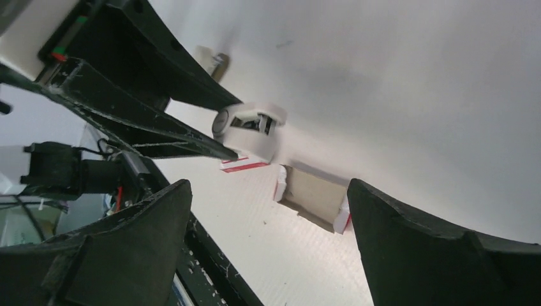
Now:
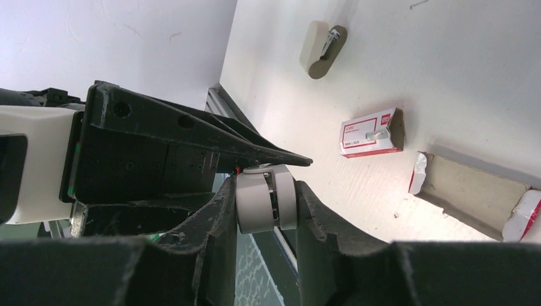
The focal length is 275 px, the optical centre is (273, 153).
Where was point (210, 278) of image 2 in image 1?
on the gripper
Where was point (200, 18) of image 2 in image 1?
hidden
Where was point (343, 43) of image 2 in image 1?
[225, 69]
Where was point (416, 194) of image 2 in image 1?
[279, 201]
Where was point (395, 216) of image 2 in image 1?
[265, 223]
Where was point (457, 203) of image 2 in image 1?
[307, 206]
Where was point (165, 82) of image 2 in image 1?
hidden
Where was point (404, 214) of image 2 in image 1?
[271, 220]
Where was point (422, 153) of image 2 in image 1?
[282, 165]
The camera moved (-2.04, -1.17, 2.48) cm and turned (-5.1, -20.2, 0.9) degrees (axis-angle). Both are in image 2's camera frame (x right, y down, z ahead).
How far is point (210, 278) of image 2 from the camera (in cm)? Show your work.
Match in image 1: it moves with the camera, so can't triangulate
Estimated depth ≈ 5.7 cm
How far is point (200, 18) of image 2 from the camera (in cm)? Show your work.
Match in image 1: hidden, so can't triangulate
Estimated depth ≈ 67.8 cm
